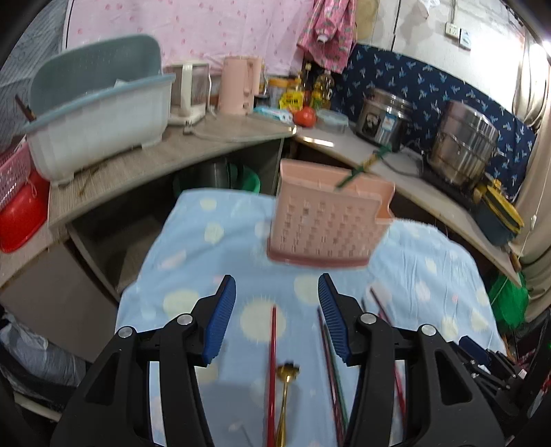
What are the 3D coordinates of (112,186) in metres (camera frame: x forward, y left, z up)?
(0.317, 0.317, 0.071)

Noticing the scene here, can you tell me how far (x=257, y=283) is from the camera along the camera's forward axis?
0.29 m

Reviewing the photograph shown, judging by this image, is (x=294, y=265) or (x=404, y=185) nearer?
(x=294, y=265)

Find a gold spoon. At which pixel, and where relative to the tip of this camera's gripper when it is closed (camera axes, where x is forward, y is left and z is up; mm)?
(285,395), offset (55, -11, -166)

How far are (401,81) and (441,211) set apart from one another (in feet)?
2.55

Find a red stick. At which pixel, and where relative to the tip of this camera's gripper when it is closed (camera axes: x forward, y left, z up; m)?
[272,361], offset (0.086, 0.004, -0.132)

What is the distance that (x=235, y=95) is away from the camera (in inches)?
27.28

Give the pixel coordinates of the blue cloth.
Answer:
(193, 241)

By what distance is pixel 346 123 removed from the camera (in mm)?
807

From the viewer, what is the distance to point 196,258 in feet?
1.01

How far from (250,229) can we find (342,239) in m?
0.16

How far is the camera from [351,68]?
934 mm

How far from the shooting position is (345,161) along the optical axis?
66.1 cm

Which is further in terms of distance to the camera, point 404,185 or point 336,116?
point 336,116

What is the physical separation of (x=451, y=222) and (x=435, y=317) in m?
0.38

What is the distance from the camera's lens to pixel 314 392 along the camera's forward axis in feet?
0.62

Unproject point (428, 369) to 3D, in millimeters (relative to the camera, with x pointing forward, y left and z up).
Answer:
(43, -50, -48)

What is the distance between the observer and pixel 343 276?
0.33 meters

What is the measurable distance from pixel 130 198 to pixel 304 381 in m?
0.80

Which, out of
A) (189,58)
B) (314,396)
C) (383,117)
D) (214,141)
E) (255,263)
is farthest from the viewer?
(383,117)
